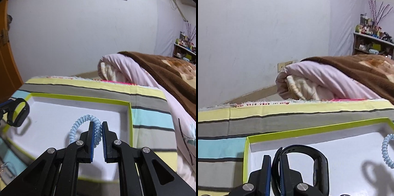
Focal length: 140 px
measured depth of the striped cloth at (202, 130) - 9.2 inches
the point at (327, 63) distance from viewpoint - 24.1 inches
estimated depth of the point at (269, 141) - 7.9 inches
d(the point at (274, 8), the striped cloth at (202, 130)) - 47.5 inches
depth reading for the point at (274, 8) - 42.3 inches
